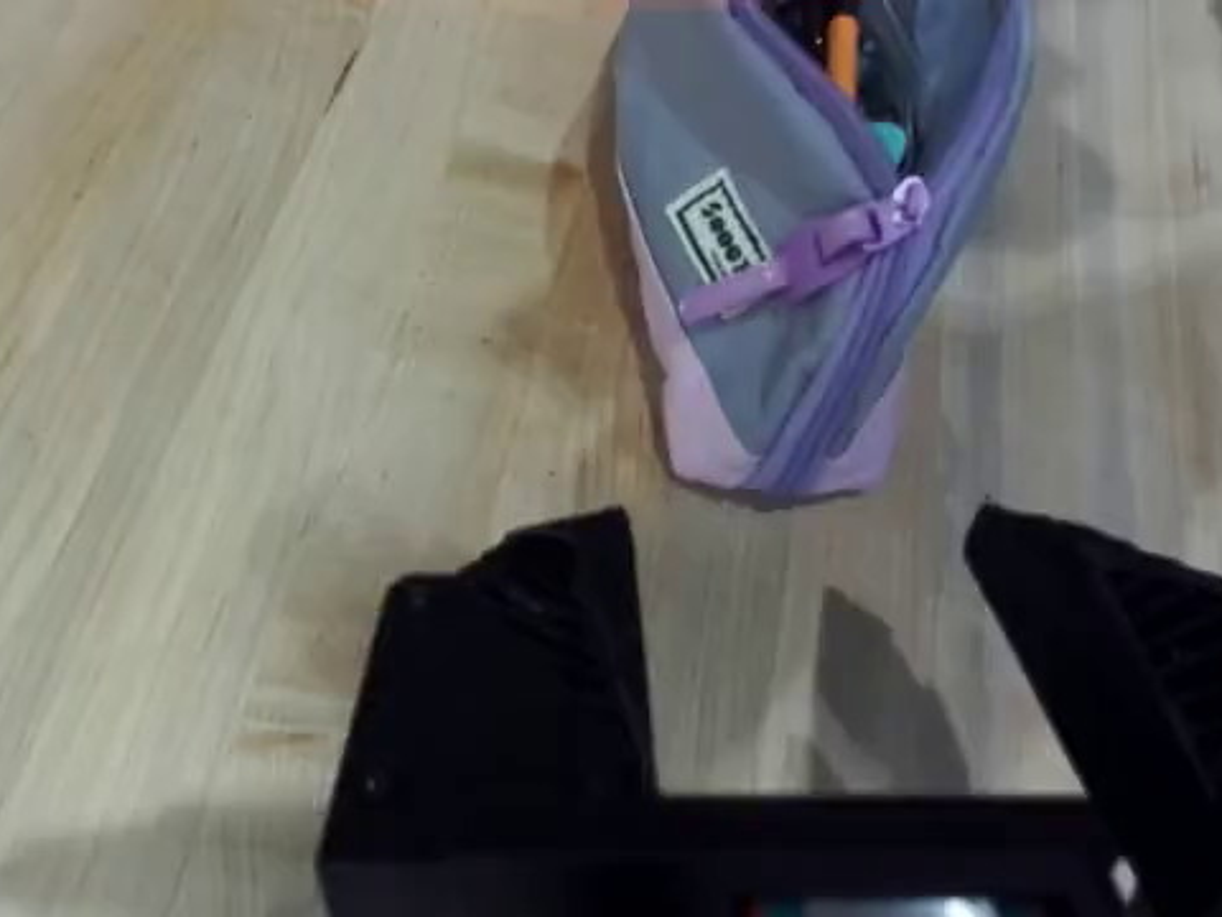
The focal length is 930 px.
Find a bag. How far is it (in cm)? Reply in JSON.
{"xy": [793, 240], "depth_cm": 24.0}
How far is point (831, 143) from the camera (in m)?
0.23
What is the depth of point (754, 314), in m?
0.25
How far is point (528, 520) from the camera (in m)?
0.27
